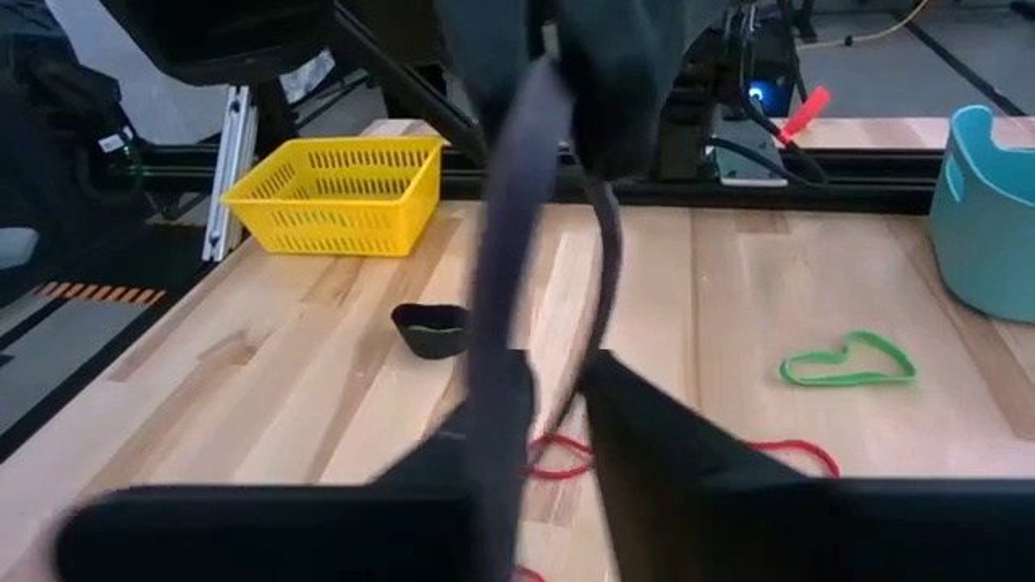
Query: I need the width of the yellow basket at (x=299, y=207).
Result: 0.163 m.
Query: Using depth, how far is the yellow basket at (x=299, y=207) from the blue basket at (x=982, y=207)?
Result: 0.423 m.
